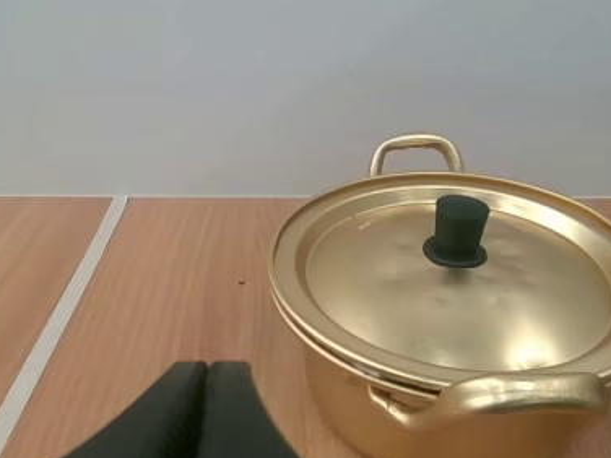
How much distance separates the camera from the surface at x=104, y=151 in centimetres? Number only.
Answer: 48.2
Along the viewing direction, how far away is the surface at x=385, y=319 in centimetres? Number only.
Answer: 25.3
Depth reading at the surface at x=8, y=23 in centimetres? Number only.
Answer: 43.0
From where the camera stands, is the surface at x=366, y=395 or the surface at x=592, y=236 closer?
Answer: surface at x=366, y=395
Estimate how far from the lens the surface at x=280, y=418 is. (in centimetres) Number only.
Answer: 30.1
How far into the scene is the surface at x=80, y=345, counting from the camera in centimetres? Number only.
Answer: 34.4
Distance between the surface at x=366, y=395 and the surface at x=592, y=236 please
(in centimetres) Number only.
Answer: 14.4
Can you measure the surface at x=8, y=23 to the surface at x=385, y=319 in centimetres? Number only.
Answer: 34.7
